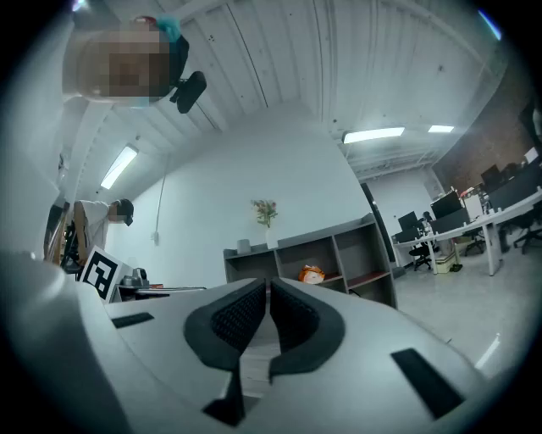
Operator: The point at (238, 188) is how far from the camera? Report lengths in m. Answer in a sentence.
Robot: Seen from the camera, the point at (238, 188) lies at a depth of 1.016 m.
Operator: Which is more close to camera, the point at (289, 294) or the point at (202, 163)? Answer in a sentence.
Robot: Between the point at (289, 294) and the point at (202, 163), the lens is nearest to the point at (289, 294).
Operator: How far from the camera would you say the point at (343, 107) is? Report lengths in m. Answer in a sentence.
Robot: The estimated depth of the point at (343, 107) from the camera is 1.415 m.
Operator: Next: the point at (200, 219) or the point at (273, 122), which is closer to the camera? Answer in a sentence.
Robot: Between the point at (200, 219) and the point at (273, 122), the one closer to the camera is the point at (200, 219).
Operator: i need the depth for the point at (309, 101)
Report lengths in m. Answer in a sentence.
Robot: The point at (309, 101) appears at a camera distance of 1.335 m.
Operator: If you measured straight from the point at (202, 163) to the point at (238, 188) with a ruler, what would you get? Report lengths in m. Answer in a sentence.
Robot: The vector from the point at (202, 163) to the point at (238, 188) has a length of 0.636 m.
